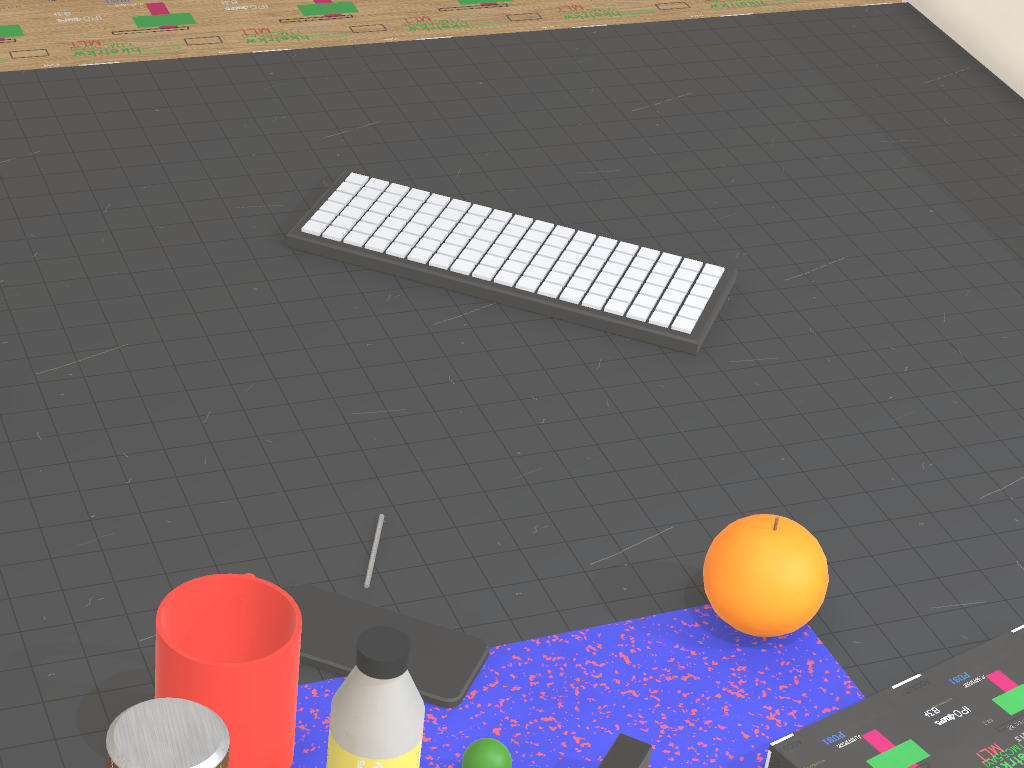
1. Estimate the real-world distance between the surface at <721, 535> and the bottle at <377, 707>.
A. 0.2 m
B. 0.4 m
B. 0.4 m
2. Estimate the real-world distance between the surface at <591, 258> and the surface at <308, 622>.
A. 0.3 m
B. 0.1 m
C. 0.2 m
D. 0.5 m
D. 0.5 m
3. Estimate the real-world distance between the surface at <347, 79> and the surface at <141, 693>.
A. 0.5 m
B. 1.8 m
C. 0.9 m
C. 0.9 m
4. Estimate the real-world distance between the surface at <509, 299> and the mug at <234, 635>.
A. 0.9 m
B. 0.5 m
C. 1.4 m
B. 0.5 m
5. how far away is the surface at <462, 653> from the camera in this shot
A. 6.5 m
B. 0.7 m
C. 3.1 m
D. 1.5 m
D. 1.5 m
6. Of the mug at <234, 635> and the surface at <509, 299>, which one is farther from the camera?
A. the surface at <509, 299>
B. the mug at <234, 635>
A. the surface at <509, 299>
